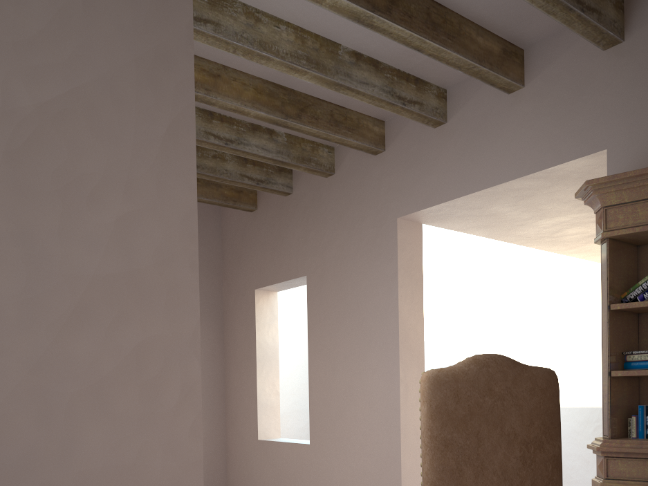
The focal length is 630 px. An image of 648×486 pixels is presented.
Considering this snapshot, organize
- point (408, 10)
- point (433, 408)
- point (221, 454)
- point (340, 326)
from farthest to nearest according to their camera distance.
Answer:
point (221, 454) → point (340, 326) → point (408, 10) → point (433, 408)

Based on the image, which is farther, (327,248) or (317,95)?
(327,248)

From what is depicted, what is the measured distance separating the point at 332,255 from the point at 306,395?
480cm

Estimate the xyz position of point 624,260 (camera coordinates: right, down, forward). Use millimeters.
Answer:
(1320, 74, 2804)

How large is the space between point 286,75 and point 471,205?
1.32 meters

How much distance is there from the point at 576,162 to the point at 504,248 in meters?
3.88

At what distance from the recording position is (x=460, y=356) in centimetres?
732

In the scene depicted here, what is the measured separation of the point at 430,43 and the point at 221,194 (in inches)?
106

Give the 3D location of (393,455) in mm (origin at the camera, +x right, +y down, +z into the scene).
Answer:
(457, 1371, 3947)

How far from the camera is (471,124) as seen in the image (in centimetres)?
387

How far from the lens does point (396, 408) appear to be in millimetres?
3990

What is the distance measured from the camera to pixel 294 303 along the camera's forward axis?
9.25m

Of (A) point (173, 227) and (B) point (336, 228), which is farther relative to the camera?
(B) point (336, 228)

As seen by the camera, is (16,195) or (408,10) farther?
(408,10)

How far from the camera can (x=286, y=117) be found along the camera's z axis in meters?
3.97

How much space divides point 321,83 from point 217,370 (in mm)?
3147

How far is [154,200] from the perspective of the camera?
82 cm

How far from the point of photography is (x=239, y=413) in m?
5.55

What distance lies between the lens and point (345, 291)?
15.0 feet

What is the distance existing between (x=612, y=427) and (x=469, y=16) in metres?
2.06

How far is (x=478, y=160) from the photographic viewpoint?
12.4 feet

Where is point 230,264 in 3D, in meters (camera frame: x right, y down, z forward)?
(-0.86, 0.20, 5.96)

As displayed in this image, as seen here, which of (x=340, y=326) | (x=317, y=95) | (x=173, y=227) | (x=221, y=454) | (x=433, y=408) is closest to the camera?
(x=173, y=227)
